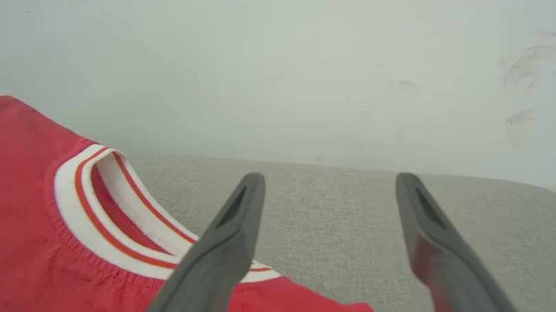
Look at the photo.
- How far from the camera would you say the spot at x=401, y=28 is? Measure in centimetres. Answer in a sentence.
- The spot at x=401, y=28 is at a depth of 50.8 cm.
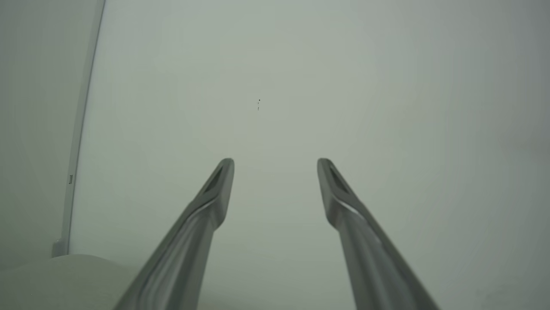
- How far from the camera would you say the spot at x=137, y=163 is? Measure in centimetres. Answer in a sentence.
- The spot at x=137, y=163 is at a depth of 79.6 cm.
